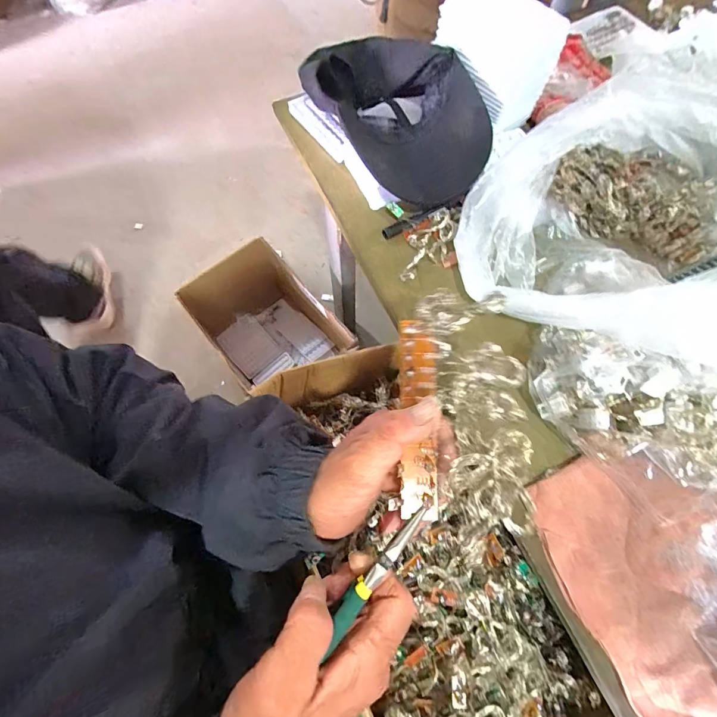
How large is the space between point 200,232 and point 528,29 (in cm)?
132.3

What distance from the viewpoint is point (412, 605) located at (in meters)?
0.227

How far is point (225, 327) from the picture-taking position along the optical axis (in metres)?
1.106

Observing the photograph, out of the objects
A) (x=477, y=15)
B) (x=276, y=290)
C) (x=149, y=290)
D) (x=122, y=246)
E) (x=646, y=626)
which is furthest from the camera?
(x=122, y=246)

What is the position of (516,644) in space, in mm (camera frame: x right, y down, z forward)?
(131, 236, 313)

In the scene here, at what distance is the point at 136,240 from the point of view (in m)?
1.446

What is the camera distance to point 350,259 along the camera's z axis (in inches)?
33.39

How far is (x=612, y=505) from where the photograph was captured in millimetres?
352

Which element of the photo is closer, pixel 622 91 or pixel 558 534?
pixel 558 534

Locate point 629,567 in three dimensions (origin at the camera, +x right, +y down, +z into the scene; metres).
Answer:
(0.241, 0.186, 0.336)

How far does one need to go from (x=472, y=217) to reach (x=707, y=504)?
1.197 feet

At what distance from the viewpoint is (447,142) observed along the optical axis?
1.536 feet

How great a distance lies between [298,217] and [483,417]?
139.0 cm

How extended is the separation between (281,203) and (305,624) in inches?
61.94

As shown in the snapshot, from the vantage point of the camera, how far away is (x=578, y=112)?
40.8 centimetres

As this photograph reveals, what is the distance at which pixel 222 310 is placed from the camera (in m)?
1.060

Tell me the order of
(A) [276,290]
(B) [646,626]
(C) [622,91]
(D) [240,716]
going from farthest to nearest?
(A) [276,290] > (C) [622,91] > (B) [646,626] > (D) [240,716]

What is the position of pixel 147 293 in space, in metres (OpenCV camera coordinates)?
(-0.708, -0.217, 1.269)

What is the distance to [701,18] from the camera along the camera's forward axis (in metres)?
0.594

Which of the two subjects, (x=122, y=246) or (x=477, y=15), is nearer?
(x=477, y=15)

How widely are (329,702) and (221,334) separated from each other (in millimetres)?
1039

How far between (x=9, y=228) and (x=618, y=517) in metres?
1.900

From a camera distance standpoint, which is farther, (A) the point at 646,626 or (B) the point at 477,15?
(B) the point at 477,15
